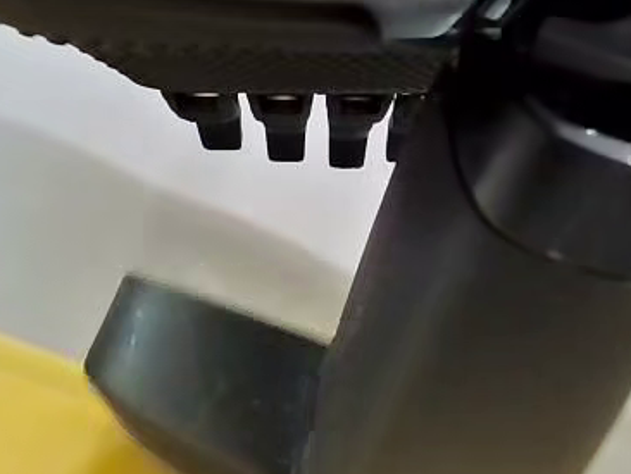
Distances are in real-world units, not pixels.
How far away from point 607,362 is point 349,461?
0.126 feet

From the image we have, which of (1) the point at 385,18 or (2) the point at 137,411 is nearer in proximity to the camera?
(1) the point at 385,18

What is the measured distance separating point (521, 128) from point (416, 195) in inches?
0.57

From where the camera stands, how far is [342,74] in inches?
2.99

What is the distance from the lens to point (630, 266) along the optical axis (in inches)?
2.13

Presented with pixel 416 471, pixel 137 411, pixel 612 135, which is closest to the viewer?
pixel 612 135

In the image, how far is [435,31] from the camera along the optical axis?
0.193ft

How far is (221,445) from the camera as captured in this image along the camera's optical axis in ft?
0.393

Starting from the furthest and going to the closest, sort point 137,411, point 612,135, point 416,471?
1. point 137,411
2. point 416,471
3. point 612,135

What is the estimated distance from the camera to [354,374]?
0.075 meters

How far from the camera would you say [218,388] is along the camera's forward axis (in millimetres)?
123

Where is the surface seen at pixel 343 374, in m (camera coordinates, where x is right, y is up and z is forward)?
(0.004, -0.020, 0.077)

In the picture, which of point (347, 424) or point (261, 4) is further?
point (347, 424)

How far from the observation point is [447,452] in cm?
7.1

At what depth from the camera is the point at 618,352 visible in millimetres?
60

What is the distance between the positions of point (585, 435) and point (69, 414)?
0.204 metres

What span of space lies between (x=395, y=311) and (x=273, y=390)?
0.059 meters

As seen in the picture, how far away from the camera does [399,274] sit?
0.216ft

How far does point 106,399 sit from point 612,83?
13.8cm

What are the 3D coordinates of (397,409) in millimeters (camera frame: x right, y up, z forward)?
(11, -23, 70)

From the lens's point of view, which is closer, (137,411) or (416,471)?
(416,471)

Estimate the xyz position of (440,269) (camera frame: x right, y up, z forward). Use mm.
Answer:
(15, -4, 61)

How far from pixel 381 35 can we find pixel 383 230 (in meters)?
0.025
